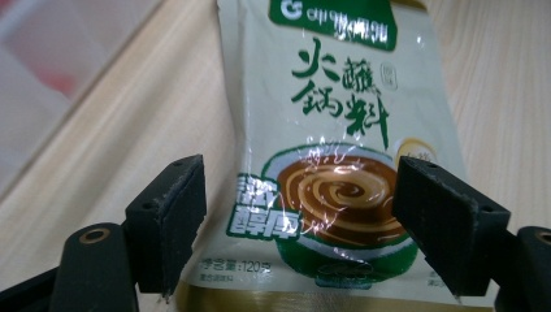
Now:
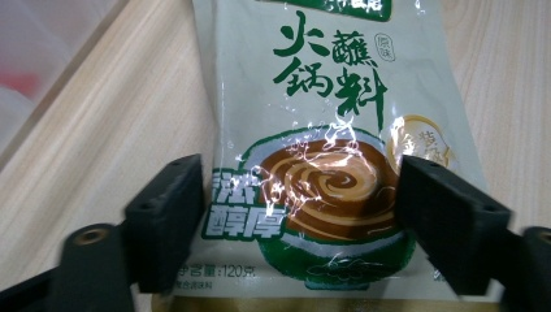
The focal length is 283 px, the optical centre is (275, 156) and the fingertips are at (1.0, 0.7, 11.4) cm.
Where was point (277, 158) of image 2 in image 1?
[293, 168]
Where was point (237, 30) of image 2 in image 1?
[261, 52]
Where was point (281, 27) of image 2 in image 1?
[299, 51]
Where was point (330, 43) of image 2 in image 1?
[341, 70]
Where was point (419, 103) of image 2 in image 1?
[417, 127]
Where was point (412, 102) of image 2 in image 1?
[411, 126]
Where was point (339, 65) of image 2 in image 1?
[348, 91]
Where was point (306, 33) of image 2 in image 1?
[320, 57]
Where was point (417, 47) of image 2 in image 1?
[417, 77]
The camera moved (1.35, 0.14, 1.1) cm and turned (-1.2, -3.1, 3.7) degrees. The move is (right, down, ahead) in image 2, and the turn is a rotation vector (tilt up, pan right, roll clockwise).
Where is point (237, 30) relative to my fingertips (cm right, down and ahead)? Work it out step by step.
Same point in image 1: (261, 52)
Lens distortion: small
Without the rotation = (261, 52) rotated by (1.2, 3.1, -3.7) degrees = (269, 46)
Parallax in x = 269 - 237 = 32 px
Pixels from centre = 269 - 275 = -6 px
Depth = (focal length × move right - pixels from centre × move ahead) / parallax = (283 × 1.35 - (-6) × 1.1) / 32 = (382.05 - (-6.6)) / 32 = 388.65 / 32 = 12.1 cm
Right of the camera = (x - centre x) × depth / focal length = (237 - 275) × 12.1 / 283 = -1.6 cm
Down from the camera = (y - centre y) × depth / focal length = (30 - 156) × 12.1 / 283 = -5.4 cm
From the fingertips = (right, down, depth) - fingertips = (-1.6, -5.4, 12.1) - (1.0, 0.7, 11.4) = (-2.6, -6.1, 0.7) cm
Would the fingertips close on that exact spot? no
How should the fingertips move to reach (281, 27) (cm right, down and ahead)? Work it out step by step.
Same point in image 1: (299, 51)
Lens distortion: small
Without the rotation = (299, 51) rotated by (1.2, 3.1, -3.7) degrees = (308, 42)
Parallax in x = 308 - 281 = 27 px
Pixels from centre = 308 - 275 = 33 px
Depth = (focal length × move right - pixels from centre × move ahead) / parallax = (283 × 1.35 - 33 × 1.1) / 27 = (382.05 - 36.3) / 27 = 345.75 / 27 = 12.8 cm
Right of the camera = (x - centre x) × depth / focal length = (281 - 275) × 12.8 / 283 = 0.3 cm
Down from the camera = (y - centre y) × depth / focal length = (27 - 156) × 12.8 / 283 = -5.8 cm
From the fingertips = (right, down, depth) - fingertips = (0.3, -5.8, 12.8) - (1.0, 0.7, 11.4) = (-0.7, -6.5, 1.4) cm
Would the fingertips close on that exact spot? no
